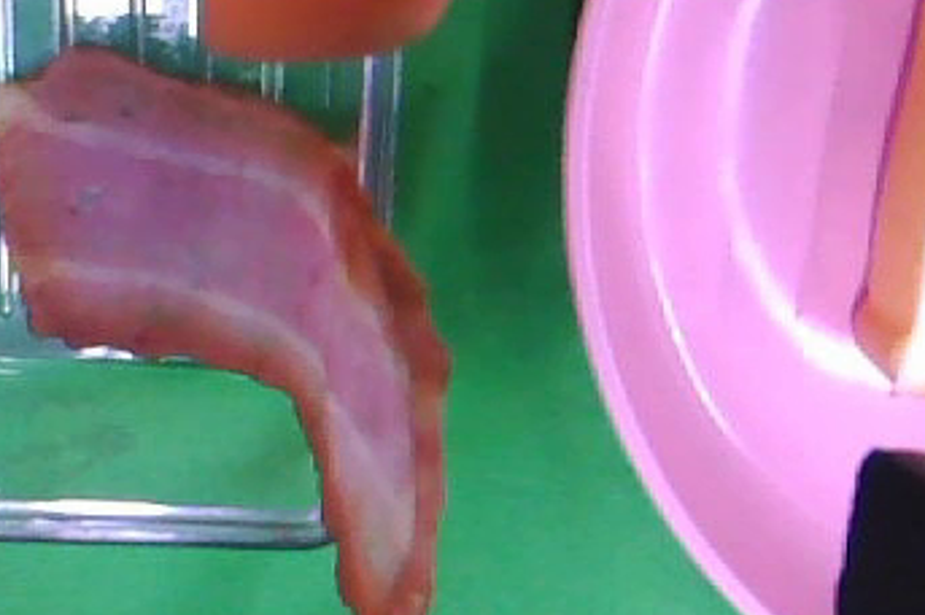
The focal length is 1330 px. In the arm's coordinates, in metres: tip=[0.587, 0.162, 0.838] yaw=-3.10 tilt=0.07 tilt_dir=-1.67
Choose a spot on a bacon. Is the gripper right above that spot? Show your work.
Bacon: pixel (182, 219)
Going straight down, the gripper lands at: (310, 290)
Offset right in the picture ≈ -0.020 m
Offset up in the picture ≈ -0.001 m
Picture right, in the arm's axes = (cos(yaw), sin(yaw)) = (cos(-3.10), sin(-3.10)) = (-0.999, -0.042)
Picture up, in the arm's axes = (-sin(yaw), cos(yaw)) = (0.042, -0.999)
Move = offset right × picture right + offset up × picture up = -0.020 × (-0.999, -0.042) + (-0.001) × (0.042, -0.999) = (0.020, 0.002) m
Goal = tip + move = (0.587, 0.162) + (0.020, 0.002) = (0.607, 0.164) m
Length of the move = √(0.020² + 0.002²) = 0.02010 m
Lined up (within 0.02 m)? 0.02010 ≥ 0.02, so no
